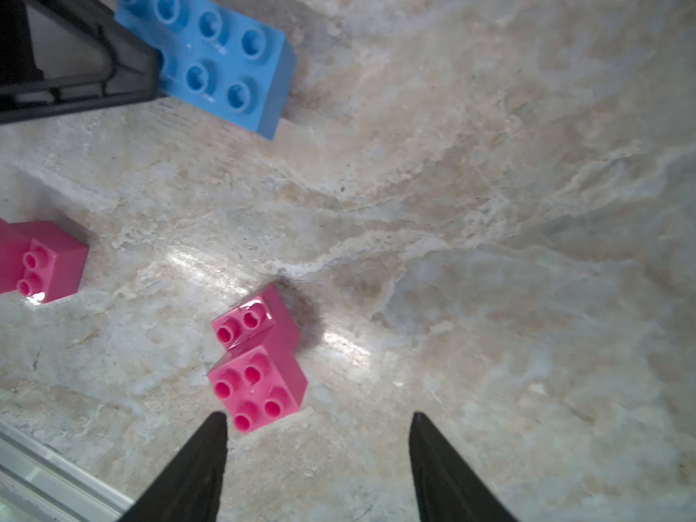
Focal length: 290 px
The blue brick is the target. How far do I shift sideways and vertically to align? A rough figure will do. Spell it out. Left: one inch, up: four inches.
Would a 1.5 inches advance of the TCP along its approach vector fall short of the blue brick? Return a boolean. True
